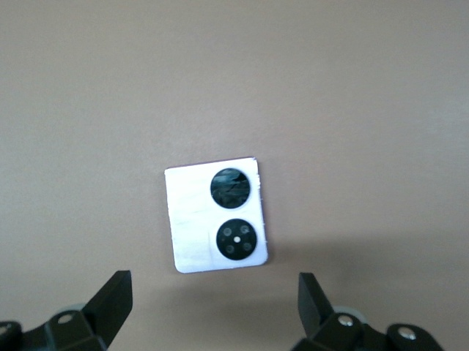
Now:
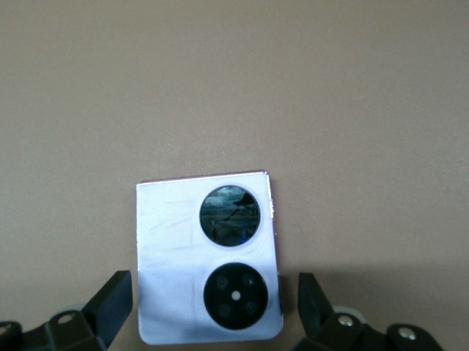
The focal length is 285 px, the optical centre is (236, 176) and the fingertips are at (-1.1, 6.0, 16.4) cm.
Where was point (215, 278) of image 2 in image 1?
[223, 229]
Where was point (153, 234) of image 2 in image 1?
[179, 203]
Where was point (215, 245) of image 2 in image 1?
[222, 208]
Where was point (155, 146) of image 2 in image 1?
[173, 140]
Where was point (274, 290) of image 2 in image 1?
[261, 235]
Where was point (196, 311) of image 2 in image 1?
[211, 251]
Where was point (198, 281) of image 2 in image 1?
[212, 231]
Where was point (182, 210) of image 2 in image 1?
[198, 186]
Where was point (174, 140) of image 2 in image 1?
[186, 135]
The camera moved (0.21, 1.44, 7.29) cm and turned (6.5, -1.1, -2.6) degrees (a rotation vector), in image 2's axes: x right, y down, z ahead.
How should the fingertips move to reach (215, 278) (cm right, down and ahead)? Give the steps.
Match in image 1: (223, 229)
Lens distortion: small, but the parallax is too slight for a reliable depth
Depth ≈ 14.7 cm
Right of the camera = (x - centre x) · depth / focal length = (215 - 236) · 14.7 / 285 = -1.1 cm
Down from the camera = (y - centre y) · depth / focal length = (278 - 176) · 14.7 / 285 = 5.3 cm
From the fingertips = (right, down, depth) - fingertips = (-1.1, 5.3, 14.7) - (-1.1, 6.0, 16.4) = (0.0, -0.7, -1.7) cm
Between the fingers? yes
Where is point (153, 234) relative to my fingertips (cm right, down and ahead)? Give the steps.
Match in image 1: (179, 203)
Lens distortion: small
Without the rotation = (179, 203) rotated by (-6.5, 1.1, 2.6) degrees = (182, 233)
Parallax in x = 182 - 153 = 29 px
Pixels from centre = 182 - 236 = -54 px
Depth = (focal length · move right - pixels from centre · move ahead) / parallax = (285 · 0.21 - (-54) · 7.29) / 29 = (59.85 - (-393.66)) / 29 = 453.51 / 29 = 15.6 cm
Right of the camera = (x - centre x) · depth / focal length = (153 - 236) · 15.6 / 285 = -4.5 cm
Down from the camera = (y - centre y) · depth / focal length = (234 - 176) · 15.6 / 285 = 3.2 cm
From the fingertips = (right, down, depth) - fingertips = (-4.5, 3.2, 15.6) - (-1.1, 6.0, 16.4) = (-3.4, -2.8, -0.8) cm
Between the fingers? no
